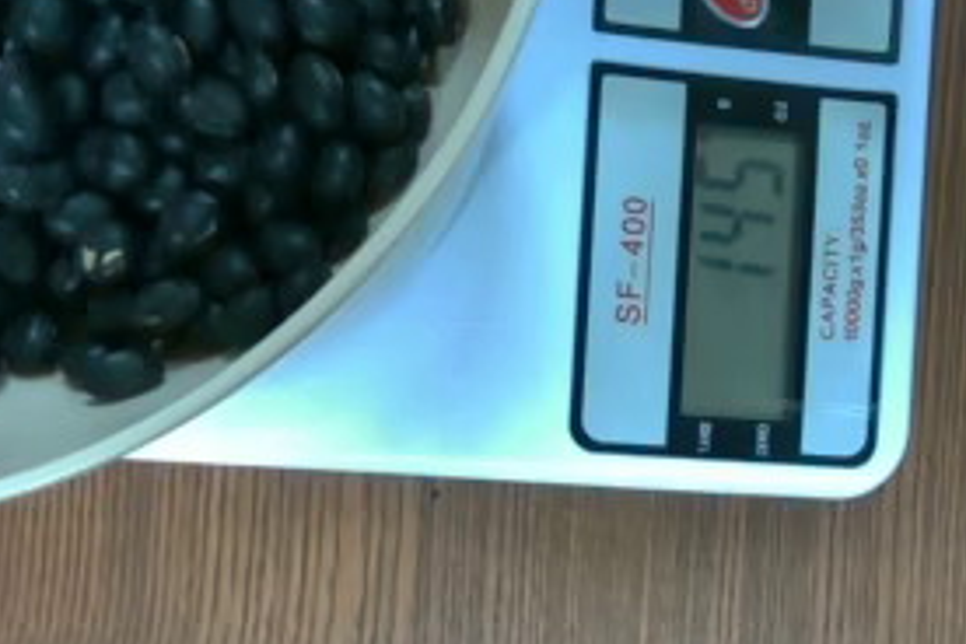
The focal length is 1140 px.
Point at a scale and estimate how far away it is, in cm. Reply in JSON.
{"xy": [642, 334], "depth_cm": 19.9}
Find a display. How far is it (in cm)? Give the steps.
Location: (736, 351)
Edge pixels: (738, 419), (743, 128)
Size in the image = sqrt((743 - 738)**2 + (419 - 128)**2) = 291 px
Actual size ~ 5.1 cm
Distance from the camera = focal length * actual size / size in the image = 1140 * 5.1 / 291 = 20.0 cm
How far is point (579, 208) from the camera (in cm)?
19.7
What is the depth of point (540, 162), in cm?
19.6
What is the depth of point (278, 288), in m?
0.169
